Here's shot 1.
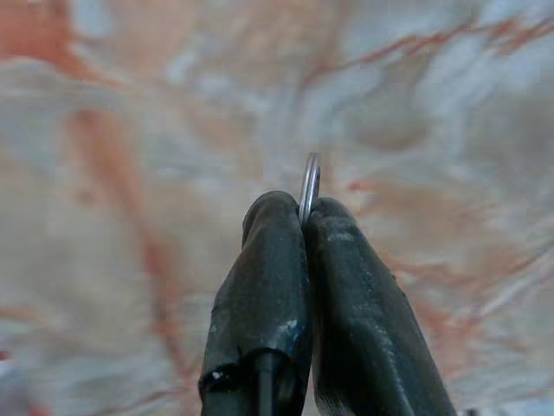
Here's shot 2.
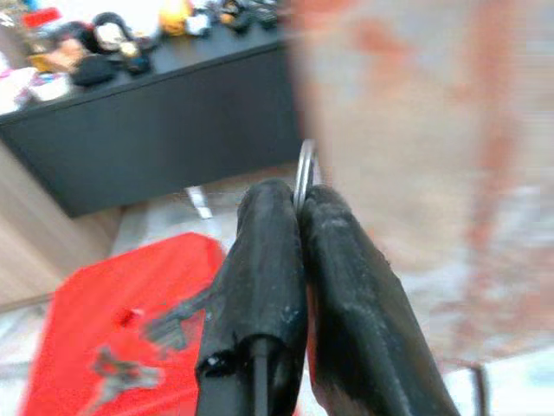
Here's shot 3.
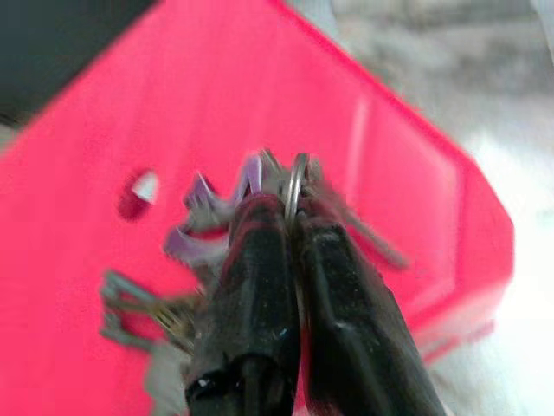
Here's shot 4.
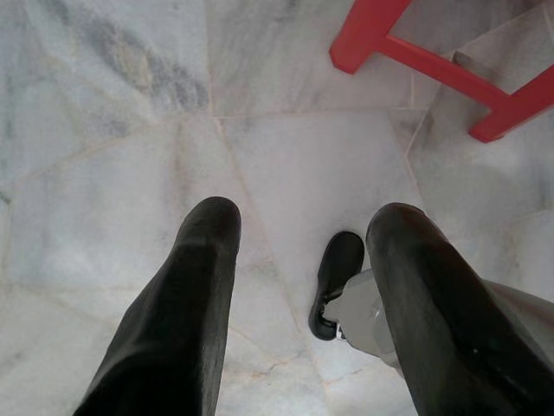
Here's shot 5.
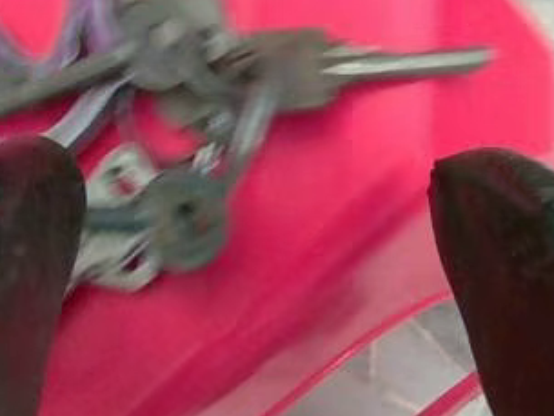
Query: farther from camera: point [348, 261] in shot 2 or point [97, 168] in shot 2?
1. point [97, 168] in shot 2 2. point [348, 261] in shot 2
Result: 1
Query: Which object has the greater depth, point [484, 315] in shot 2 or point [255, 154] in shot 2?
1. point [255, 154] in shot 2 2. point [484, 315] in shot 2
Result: 1
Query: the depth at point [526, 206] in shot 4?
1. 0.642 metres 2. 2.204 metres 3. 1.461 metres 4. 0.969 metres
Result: 1
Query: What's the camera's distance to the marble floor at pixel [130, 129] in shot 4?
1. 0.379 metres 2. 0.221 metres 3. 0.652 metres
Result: 3
